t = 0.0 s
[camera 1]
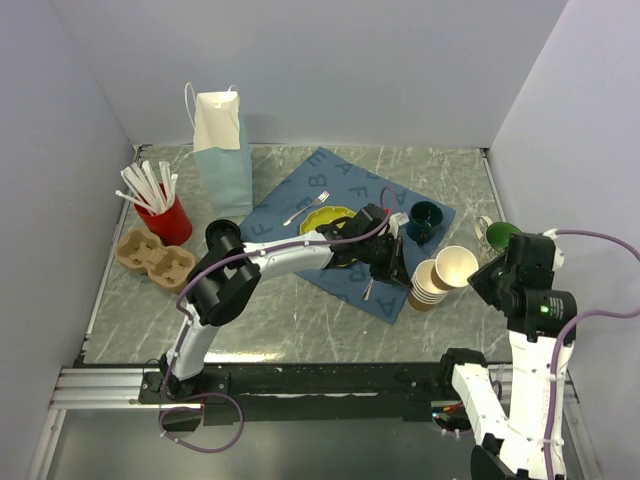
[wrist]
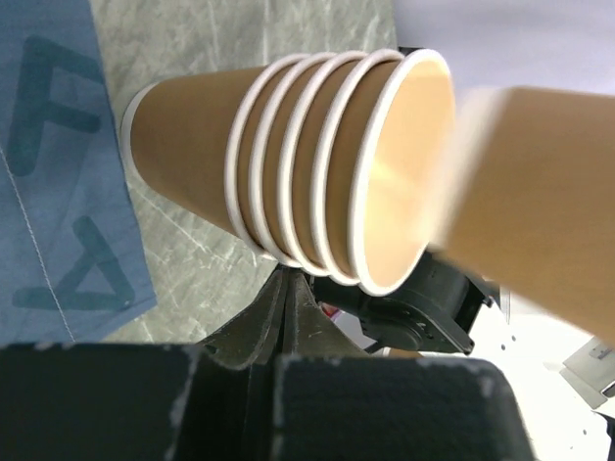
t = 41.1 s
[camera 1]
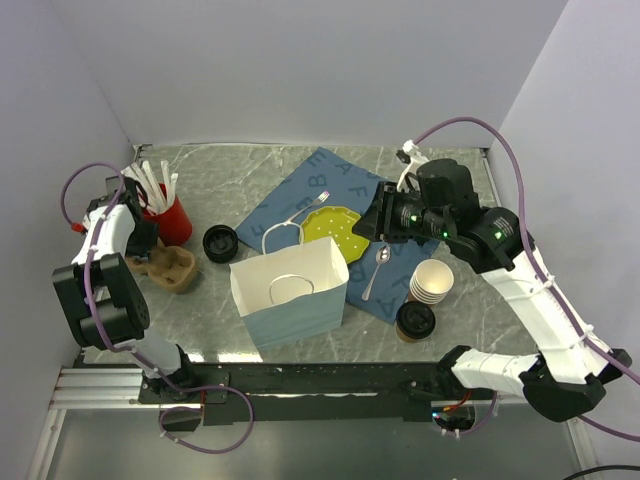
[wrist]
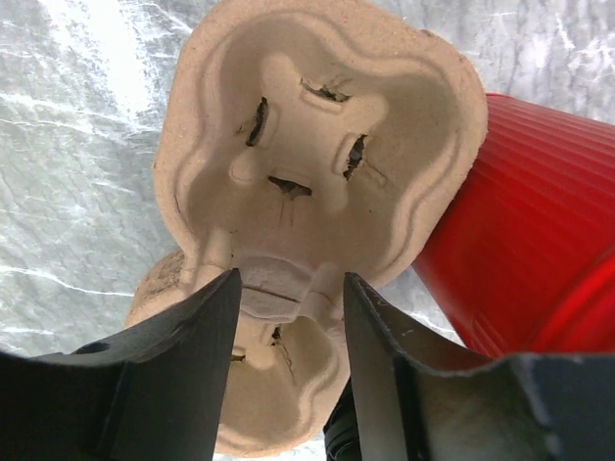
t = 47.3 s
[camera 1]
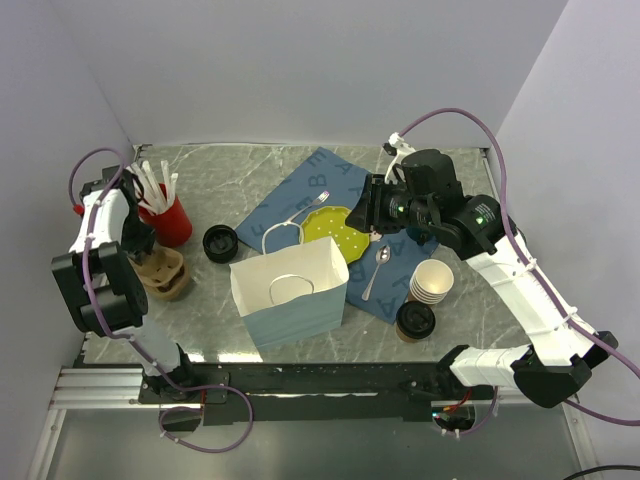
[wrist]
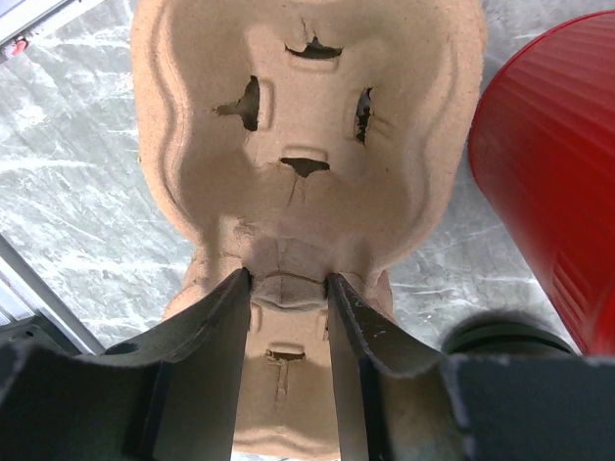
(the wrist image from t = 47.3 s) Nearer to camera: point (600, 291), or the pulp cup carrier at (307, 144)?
point (600, 291)

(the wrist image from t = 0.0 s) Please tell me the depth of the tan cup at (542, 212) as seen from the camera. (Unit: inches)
4.3

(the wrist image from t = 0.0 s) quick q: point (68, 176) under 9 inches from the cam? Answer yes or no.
Yes

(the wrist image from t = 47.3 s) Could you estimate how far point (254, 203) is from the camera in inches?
6.0

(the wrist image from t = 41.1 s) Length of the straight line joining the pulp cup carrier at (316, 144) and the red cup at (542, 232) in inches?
3.7

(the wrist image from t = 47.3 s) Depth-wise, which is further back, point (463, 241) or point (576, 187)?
point (463, 241)

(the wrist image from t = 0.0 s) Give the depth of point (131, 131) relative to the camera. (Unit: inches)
7.5

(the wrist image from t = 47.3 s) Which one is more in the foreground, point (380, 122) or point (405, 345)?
point (405, 345)

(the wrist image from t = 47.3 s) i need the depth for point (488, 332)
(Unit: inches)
9.6

